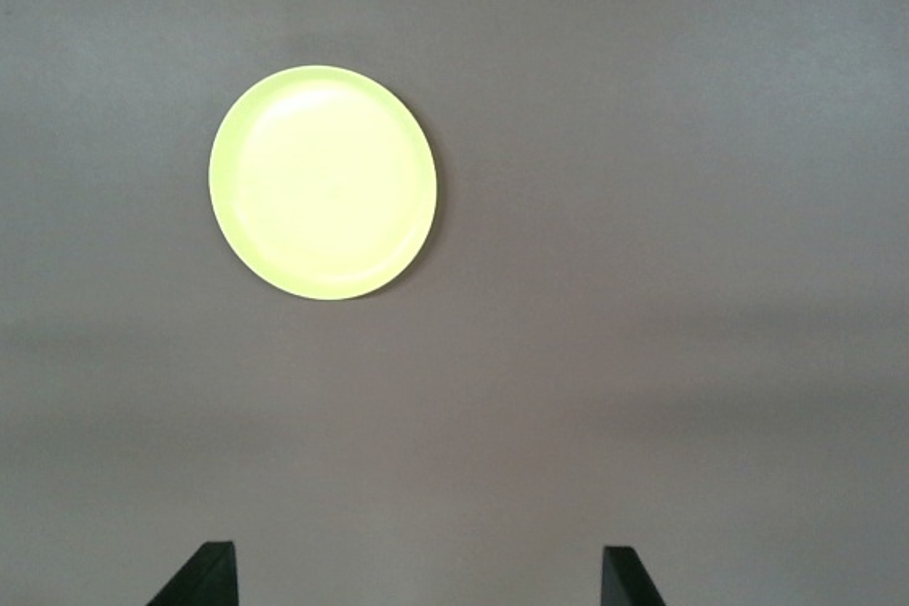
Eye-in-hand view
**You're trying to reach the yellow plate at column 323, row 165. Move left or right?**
Left

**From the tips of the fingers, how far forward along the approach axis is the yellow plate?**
36.9 centimeters

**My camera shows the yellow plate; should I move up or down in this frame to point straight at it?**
Up

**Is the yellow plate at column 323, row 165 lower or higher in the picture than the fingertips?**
Higher

